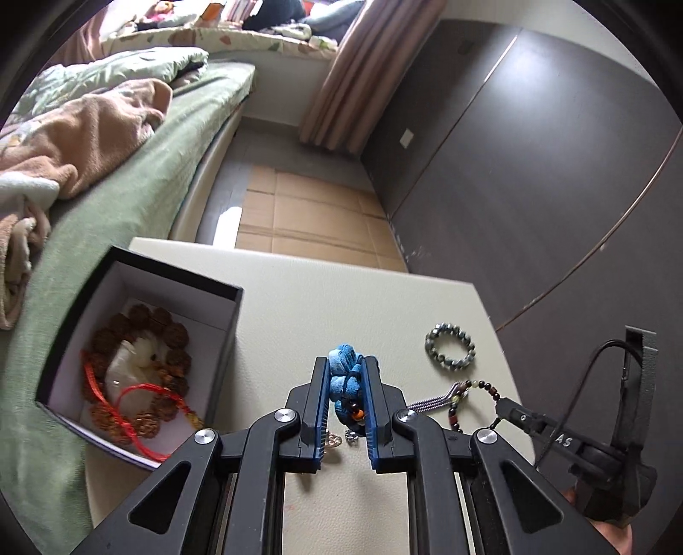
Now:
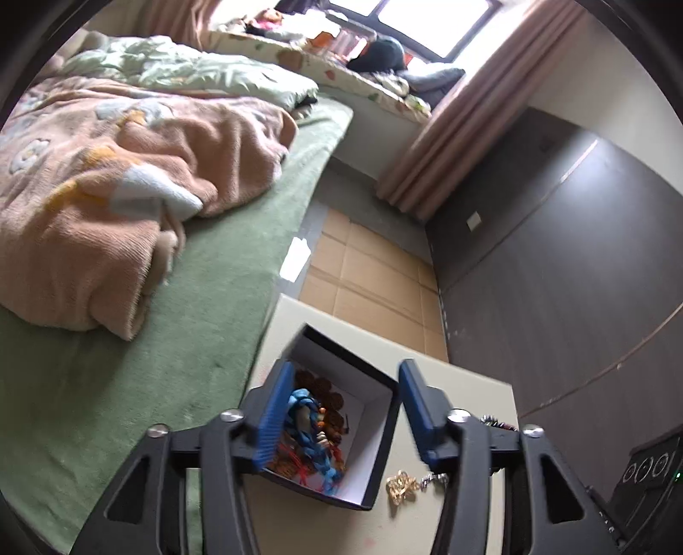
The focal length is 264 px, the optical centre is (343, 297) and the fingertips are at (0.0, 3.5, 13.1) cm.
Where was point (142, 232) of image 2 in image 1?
[2, 226]
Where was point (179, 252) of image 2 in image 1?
[42, 235]
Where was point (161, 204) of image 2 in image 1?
[24, 200]
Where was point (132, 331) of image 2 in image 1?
[8, 319]
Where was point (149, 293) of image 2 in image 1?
[19, 281]
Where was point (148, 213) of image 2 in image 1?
[12, 211]
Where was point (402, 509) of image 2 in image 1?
[320, 477]
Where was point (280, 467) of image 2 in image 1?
[95, 418]
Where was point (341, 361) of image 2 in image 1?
[176, 283]
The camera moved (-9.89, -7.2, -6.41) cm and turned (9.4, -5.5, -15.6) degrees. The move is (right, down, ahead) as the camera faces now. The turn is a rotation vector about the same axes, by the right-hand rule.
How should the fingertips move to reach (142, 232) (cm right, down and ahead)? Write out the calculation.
In image 1: (2, 226)
Lens distortion: too large to triangulate
Depth by eye ~ 16.0 cm
Right of the camera ~ -16.0 cm
Down from the camera ~ -5.1 cm
Offset = (right, down, depth) - fingertips = (-16.0, -5.1, 16.0) - (0.0, 3.5, 13.1) = (-16.0, -8.6, 2.9) cm
Is that point where the fingertips would close? no
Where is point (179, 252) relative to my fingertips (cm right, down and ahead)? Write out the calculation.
In image 1: (42, 235)
Lens distortion: too large to triangulate
Depth by eye ~ 22.9 cm
Right of the camera ~ -16.9 cm
Down from the camera ~ -4.5 cm
Offset = (right, down, depth) - fingertips = (-16.9, -4.5, 22.9) - (0.0, 3.5, 13.1) = (-16.9, -8.0, 9.8) cm
Is that point where the fingertips would close? no
